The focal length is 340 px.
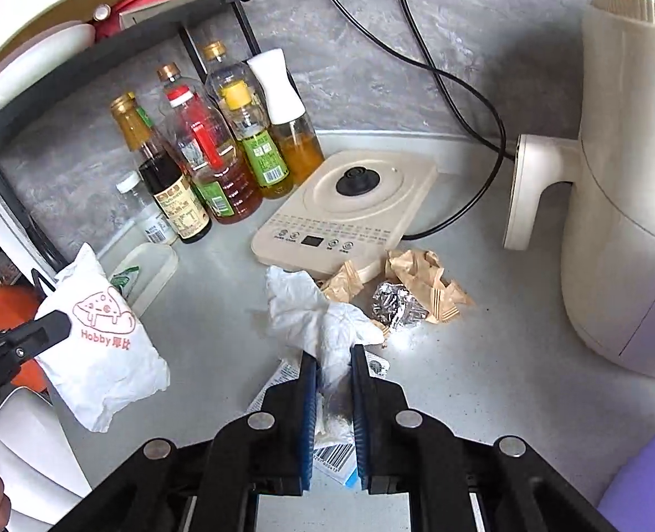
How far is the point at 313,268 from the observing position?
33.7cm

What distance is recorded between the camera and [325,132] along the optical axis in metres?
0.510

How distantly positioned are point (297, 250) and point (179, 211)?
0.215 meters

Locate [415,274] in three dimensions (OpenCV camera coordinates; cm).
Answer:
(6.9, 0.6, 26.1)

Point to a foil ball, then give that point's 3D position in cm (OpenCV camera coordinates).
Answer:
[397, 306], at (5.5, 3.2, 26.2)

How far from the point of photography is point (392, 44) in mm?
341

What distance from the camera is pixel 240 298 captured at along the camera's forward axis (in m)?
0.380

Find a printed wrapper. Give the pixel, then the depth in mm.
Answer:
(338, 456), 208 mm

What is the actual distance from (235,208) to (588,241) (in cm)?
43.7

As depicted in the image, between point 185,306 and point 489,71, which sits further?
point 185,306

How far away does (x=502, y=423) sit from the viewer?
0.204 m

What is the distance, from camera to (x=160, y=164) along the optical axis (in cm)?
41.8

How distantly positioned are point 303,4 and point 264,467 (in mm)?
482

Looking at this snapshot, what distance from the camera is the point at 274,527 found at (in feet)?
0.647

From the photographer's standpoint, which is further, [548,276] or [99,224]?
[99,224]

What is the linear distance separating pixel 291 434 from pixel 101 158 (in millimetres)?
546

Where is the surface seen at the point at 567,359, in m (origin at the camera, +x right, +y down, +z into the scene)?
(0.191, 0.075, 0.215)

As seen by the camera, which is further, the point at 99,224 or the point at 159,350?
the point at 99,224

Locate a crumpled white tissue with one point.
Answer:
(308, 309)

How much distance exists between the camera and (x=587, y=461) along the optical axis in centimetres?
15.6
